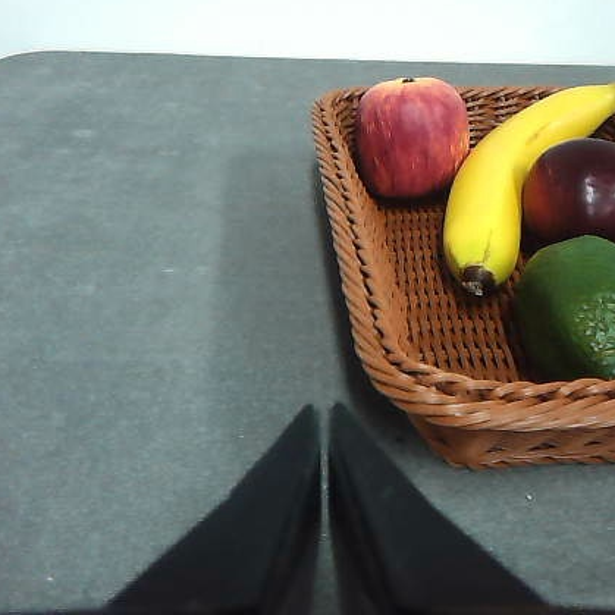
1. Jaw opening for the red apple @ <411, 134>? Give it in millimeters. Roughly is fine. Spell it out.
sixty-six millimetres
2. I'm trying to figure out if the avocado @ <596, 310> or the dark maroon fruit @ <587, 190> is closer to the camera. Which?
the avocado
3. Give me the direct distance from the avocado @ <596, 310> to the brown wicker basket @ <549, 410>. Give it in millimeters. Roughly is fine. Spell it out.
sixty-two millimetres
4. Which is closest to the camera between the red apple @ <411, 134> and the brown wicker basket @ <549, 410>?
the brown wicker basket
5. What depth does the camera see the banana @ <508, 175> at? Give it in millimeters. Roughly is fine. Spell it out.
three hundred sixty millimetres
